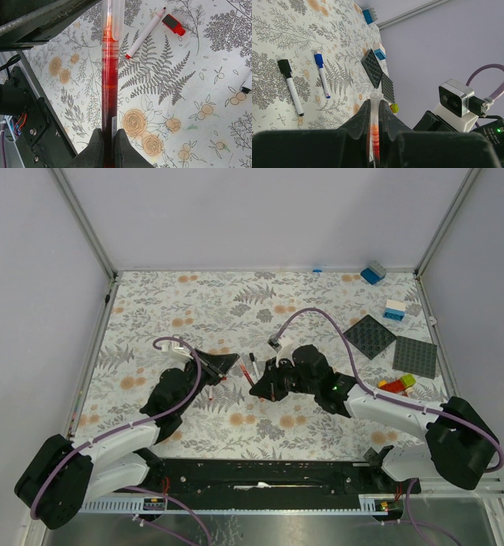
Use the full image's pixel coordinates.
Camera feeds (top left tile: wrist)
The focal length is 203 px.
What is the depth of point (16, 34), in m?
0.119
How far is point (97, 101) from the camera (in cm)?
33.1
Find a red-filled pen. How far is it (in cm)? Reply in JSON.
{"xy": [110, 64], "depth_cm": 11.2}
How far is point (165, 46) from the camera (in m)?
0.274
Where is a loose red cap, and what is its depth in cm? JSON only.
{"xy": [174, 25], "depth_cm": 25.8}
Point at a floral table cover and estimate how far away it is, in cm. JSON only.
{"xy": [200, 148], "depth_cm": 23.4}
